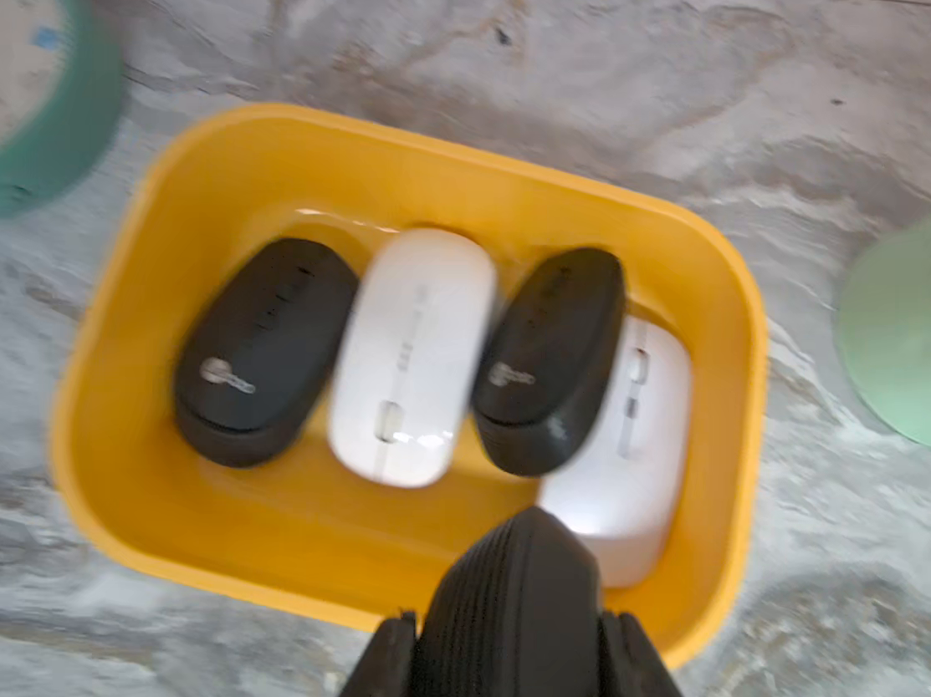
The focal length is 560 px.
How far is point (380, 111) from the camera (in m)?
0.290
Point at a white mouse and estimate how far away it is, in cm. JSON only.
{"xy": [428, 289], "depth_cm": 23.5}
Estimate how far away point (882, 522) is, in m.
0.263
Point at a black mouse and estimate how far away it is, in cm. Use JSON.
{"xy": [266, 338], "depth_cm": 22.7}
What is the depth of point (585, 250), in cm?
24.4
